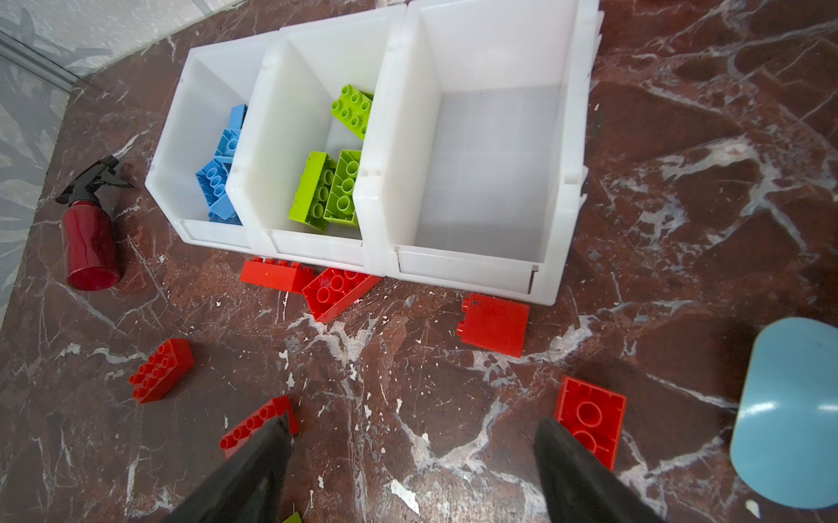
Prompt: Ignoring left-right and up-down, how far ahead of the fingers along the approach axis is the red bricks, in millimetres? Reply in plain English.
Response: 93 millimeters along the approach axis.

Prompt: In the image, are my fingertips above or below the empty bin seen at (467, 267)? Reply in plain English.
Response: In the image, the fingertips are below the empty bin seen at (467, 267).

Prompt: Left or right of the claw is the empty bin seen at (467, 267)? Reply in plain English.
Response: Easy: right.

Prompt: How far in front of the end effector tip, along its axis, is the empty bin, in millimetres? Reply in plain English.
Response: That'd be 113 millimeters.

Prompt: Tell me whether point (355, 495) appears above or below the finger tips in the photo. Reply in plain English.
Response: In the photo, point (355, 495) is below the finger tips.

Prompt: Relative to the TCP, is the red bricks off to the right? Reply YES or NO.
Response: YES.

